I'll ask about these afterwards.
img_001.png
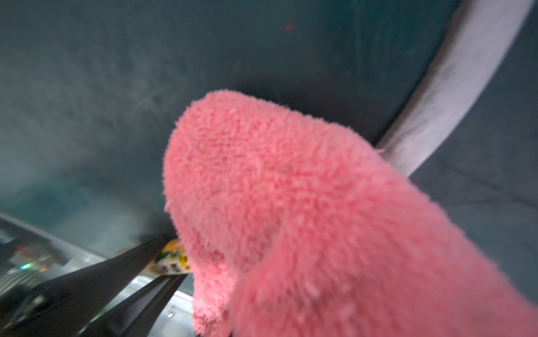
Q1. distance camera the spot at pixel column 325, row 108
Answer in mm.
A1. 67 mm

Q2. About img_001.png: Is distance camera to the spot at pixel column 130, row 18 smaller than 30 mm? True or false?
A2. false

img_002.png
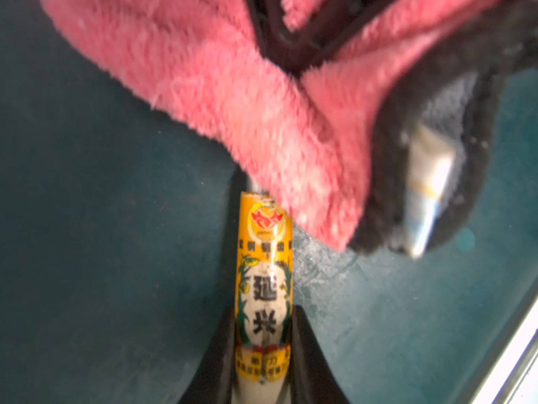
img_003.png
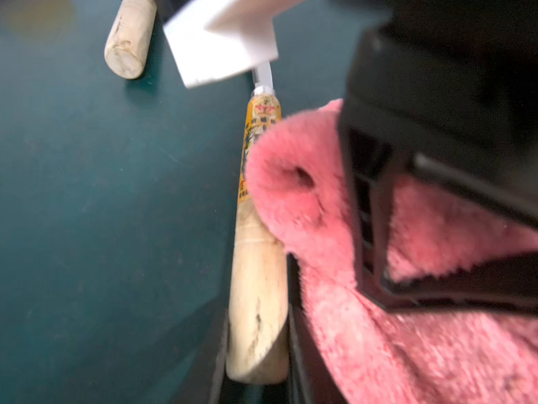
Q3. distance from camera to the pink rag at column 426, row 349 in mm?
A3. 79 mm

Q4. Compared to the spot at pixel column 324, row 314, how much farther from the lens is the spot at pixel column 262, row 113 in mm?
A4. 27 mm

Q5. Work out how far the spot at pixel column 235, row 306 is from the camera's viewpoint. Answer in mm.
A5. 75 mm

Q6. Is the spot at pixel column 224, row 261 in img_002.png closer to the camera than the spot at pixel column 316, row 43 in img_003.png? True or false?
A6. true

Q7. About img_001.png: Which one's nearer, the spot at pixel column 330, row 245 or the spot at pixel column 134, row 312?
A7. the spot at pixel column 330, row 245

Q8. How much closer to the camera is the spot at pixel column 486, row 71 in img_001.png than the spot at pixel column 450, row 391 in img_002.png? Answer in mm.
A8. 69 mm

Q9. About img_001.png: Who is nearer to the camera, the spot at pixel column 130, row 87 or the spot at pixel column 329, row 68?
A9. the spot at pixel column 329, row 68

